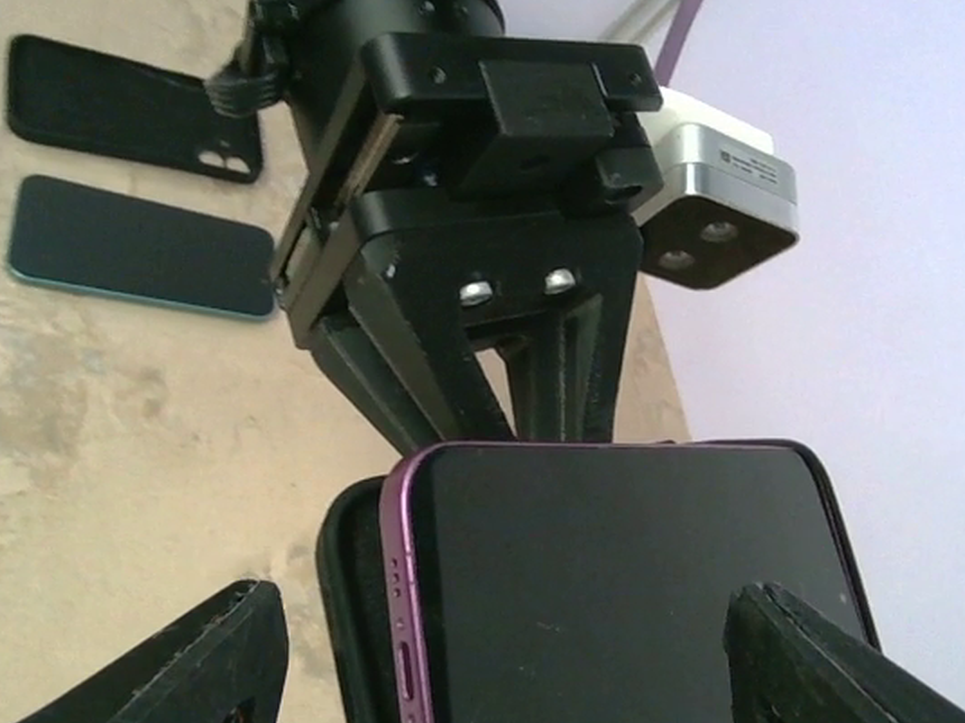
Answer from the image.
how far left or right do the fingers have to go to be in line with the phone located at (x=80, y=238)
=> left 245 millimetres
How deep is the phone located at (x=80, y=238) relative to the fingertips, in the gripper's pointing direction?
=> 320 millimetres
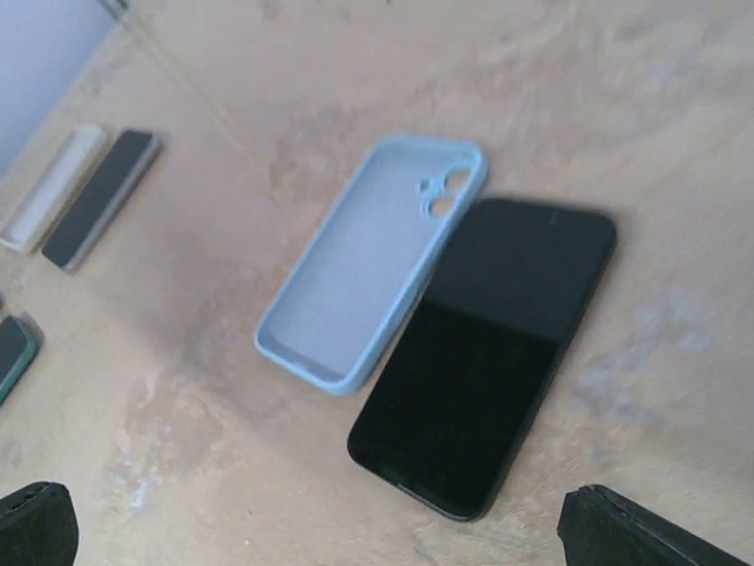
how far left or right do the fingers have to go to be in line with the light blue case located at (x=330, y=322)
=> right 6 millimetres
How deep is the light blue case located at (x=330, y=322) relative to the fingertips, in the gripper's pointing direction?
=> 191 millimetres
